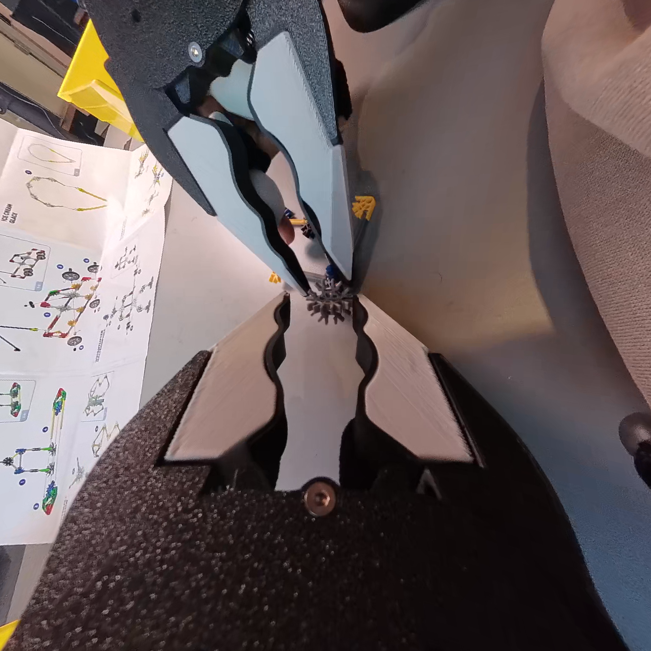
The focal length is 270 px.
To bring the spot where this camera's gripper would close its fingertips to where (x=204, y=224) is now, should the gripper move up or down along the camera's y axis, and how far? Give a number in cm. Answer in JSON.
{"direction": "up", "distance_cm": 9.1}

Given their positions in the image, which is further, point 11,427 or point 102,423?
point 11,427

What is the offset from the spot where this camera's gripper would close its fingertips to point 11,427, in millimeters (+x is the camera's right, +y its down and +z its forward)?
(-382, 138, 180)

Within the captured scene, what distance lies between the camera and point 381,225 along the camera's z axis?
0.540 feet

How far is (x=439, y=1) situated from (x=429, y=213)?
0.153 metres

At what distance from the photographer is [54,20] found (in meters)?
2.433

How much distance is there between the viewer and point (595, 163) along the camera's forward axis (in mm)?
89

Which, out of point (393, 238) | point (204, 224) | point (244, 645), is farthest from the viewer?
point (204, 224)

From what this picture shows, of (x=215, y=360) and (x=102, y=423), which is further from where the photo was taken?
(x=102, y=423)

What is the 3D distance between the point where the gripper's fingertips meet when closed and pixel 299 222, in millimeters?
80

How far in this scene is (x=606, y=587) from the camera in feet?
0.282

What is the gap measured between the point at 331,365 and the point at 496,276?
9.5 cm

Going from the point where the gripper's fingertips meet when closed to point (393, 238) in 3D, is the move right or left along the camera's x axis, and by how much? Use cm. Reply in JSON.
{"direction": "right", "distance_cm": 3.9}

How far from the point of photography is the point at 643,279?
0.077 meters

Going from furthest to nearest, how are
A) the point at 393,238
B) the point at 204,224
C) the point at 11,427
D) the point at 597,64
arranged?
the point at 11,427, the point at 204,224, the point at 393,238, the point at 597,64

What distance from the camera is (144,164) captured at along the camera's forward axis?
43.2 cm

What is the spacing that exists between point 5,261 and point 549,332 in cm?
56.6

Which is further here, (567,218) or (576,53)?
(567,218)

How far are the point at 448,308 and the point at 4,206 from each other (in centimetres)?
56.2

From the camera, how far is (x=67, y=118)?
1629mm

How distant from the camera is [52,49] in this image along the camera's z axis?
3.247 m

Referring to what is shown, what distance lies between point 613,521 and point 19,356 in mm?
551

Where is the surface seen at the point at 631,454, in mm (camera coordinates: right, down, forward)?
(100, 42, 90)

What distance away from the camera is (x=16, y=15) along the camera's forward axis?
2.381 metres

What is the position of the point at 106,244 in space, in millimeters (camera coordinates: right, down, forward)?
(-341, -125, 425)

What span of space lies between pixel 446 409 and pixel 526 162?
12.8 centimetres

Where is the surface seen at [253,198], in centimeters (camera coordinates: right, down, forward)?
(-3.7, -6.6, 14.1)
